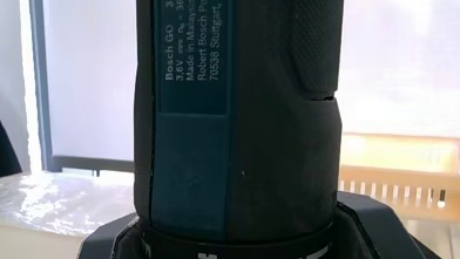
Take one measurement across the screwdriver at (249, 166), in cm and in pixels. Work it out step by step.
Actual span: about 3.6 cm
Opposite edges: (135, 166), (338, 166)
Span in pixels = 338 - 135 = 203 px
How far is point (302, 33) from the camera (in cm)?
7.0
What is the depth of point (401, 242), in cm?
7.3
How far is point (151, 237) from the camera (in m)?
0.084
